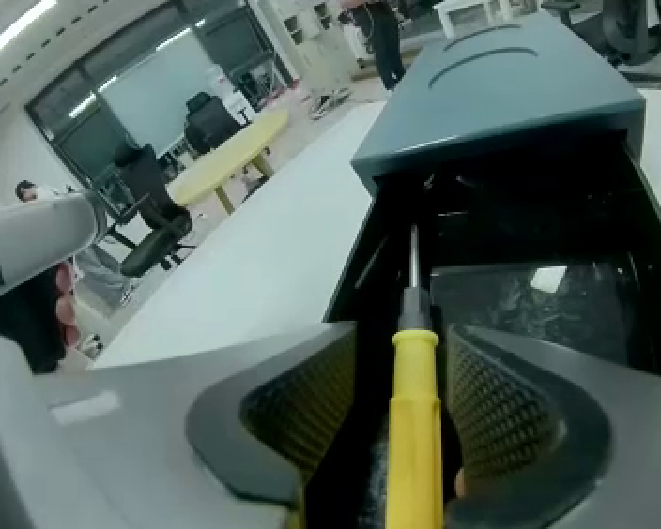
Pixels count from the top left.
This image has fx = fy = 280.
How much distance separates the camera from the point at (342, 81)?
around 4.1 metres
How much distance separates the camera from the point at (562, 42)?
around 0.1 metres
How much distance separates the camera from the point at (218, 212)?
around 3.0 metres
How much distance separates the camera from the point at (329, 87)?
around 4.0 metres
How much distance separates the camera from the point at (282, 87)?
around 4.3 metres
